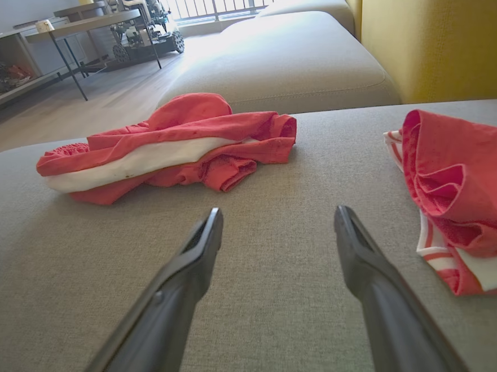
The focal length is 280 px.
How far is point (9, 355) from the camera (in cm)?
17.0
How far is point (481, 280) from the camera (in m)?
0.150
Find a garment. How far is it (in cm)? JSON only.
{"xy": [197, 144], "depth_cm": 25.7}
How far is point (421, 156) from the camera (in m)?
0.206
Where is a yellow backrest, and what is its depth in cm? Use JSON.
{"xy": [480, 31], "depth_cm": 43.6}
